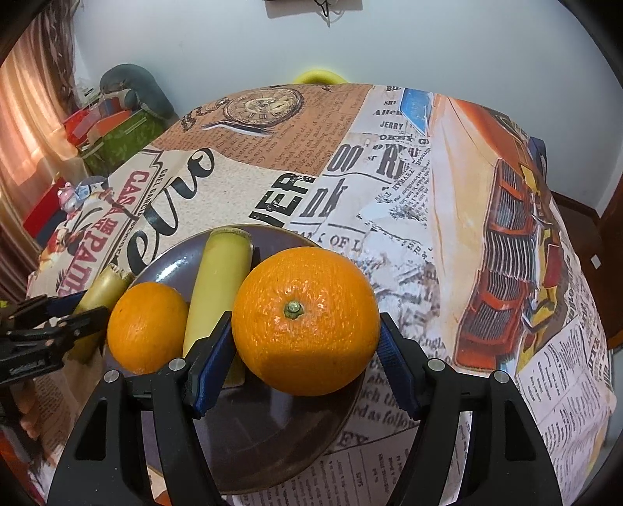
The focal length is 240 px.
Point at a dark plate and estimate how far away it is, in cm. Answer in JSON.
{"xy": [273, 428], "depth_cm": 10.4}
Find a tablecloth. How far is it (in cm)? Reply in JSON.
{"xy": [389, 183], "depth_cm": 21.7}
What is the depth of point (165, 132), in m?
0.34
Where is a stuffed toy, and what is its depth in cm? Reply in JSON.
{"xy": [129, 101], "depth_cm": 87.0}
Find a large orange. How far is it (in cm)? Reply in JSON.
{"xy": [306, 320], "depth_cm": 8.9}
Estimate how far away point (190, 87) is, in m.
0.98
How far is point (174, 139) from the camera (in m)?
0.33
